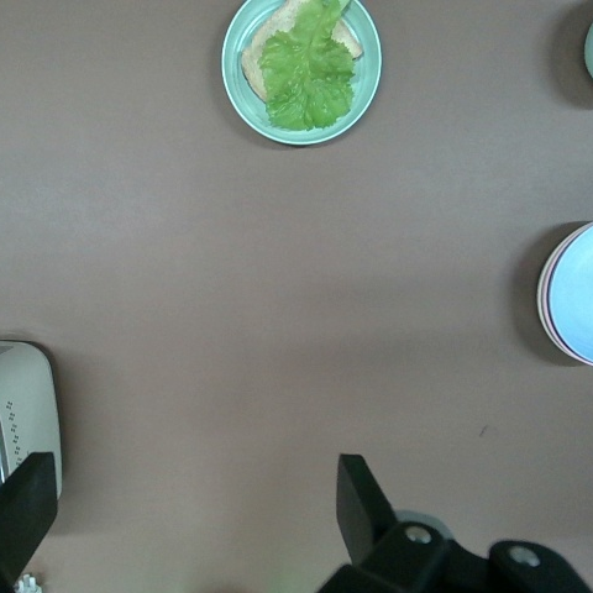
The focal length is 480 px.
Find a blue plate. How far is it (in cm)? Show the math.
Location: (587, 293)
Edges: (583, 234), (583, 358)
Size in the image = 358 − 234 = 124 px
True size ≈ 16.5 cm
Distance = focal length × true size ÷ size in the image = 480 × 16.5 ÷ 124 = 63.9 cm
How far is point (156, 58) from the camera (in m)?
0.617
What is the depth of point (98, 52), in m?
0.616
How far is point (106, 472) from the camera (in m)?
0.693
